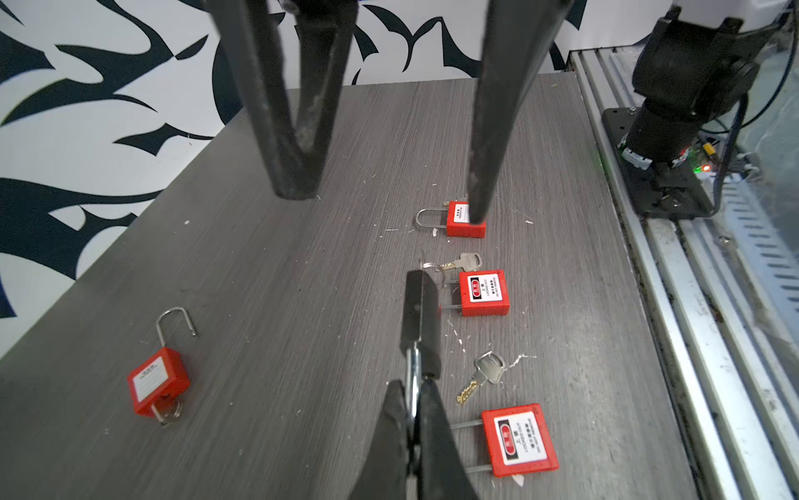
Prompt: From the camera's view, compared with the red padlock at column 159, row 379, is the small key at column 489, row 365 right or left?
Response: right

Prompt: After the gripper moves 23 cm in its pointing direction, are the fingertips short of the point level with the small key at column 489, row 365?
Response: no

